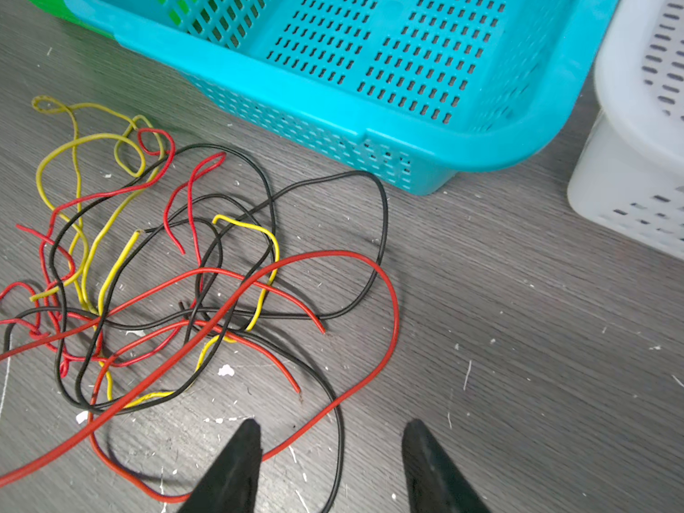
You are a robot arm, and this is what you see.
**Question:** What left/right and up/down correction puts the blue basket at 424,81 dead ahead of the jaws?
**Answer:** right by 6.3 cm, up by 9.7 cm

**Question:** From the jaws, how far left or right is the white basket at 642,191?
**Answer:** right by 13.3 cm

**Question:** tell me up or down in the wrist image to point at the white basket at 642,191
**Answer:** up

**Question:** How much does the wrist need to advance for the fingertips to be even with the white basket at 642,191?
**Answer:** 7.0 cm

